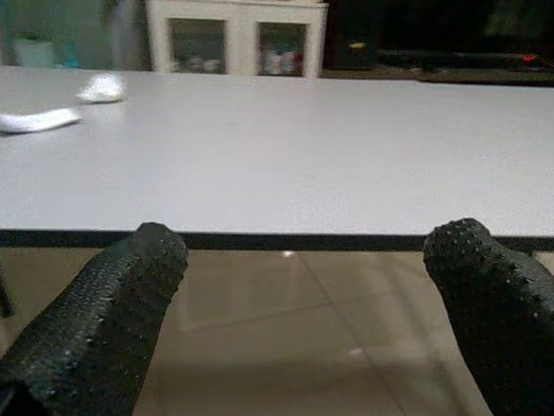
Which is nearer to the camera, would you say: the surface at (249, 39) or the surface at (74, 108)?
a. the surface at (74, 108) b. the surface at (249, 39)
a
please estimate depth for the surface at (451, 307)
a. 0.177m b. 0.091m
b
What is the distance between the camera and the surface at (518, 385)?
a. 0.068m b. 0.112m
a
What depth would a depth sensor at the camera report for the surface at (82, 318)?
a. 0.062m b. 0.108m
a
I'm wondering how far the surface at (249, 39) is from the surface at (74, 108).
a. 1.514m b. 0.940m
b
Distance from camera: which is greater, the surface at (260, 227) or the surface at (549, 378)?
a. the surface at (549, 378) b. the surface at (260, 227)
b
